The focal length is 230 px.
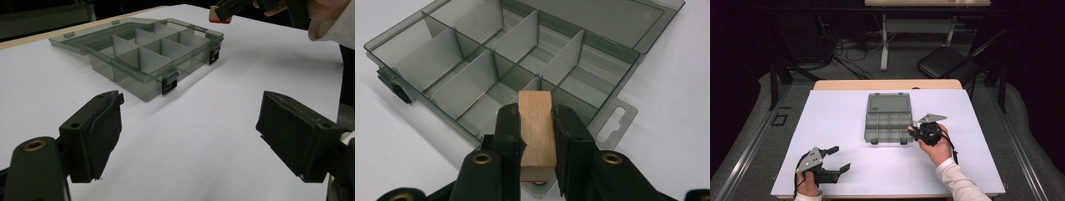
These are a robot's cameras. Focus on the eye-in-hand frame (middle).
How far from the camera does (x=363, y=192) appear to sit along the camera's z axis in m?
0.159

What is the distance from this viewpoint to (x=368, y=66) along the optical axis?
0.769 feet

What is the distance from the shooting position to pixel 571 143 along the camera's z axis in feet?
0.224

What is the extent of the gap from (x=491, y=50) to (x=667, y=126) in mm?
153

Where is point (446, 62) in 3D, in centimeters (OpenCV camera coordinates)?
(-8.3, -3.6, 21.7)

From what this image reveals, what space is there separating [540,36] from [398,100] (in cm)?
15.2

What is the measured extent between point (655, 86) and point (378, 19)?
1.072 ft

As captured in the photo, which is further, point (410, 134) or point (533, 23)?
point (533, 23)

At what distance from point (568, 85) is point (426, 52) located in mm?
129

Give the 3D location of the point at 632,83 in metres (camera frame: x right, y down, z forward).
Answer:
(0.090, -0.015, 0.216)

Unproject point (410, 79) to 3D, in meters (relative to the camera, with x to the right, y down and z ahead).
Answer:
(-0.105, -0.019, 0.191)

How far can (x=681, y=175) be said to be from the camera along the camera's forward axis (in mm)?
168

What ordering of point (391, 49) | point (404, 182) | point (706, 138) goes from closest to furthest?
point (404, 182) → point (706, 138) → point (391, 49)

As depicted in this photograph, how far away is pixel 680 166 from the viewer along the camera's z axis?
0.563 ft

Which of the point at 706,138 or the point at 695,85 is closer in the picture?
the point at 706,138

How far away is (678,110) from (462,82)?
7.03 inches

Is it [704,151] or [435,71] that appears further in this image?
[435,71]

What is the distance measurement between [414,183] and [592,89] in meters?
0.166

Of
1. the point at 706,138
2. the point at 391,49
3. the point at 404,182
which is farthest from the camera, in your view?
the point at 391,49

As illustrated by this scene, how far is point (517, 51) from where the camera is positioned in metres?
0.219

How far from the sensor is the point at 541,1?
29.2cm

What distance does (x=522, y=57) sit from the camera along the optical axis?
0.763ft

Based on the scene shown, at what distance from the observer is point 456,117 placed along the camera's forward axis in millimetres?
192
